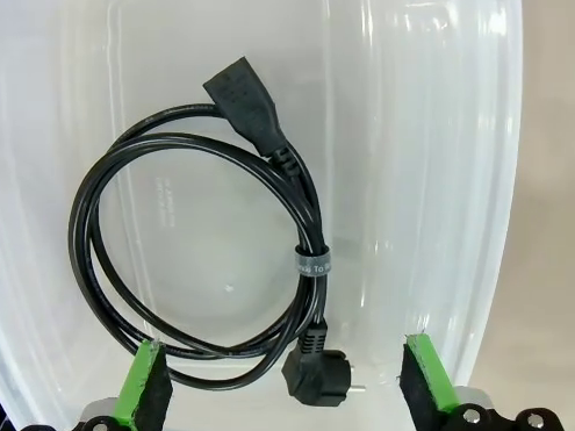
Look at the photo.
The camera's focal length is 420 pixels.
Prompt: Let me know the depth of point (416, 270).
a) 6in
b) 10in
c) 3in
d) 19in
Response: b

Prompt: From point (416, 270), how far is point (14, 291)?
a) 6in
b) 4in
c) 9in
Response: c

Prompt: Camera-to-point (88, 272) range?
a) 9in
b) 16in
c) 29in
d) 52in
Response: a

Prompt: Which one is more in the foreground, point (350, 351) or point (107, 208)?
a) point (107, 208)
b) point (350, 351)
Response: a

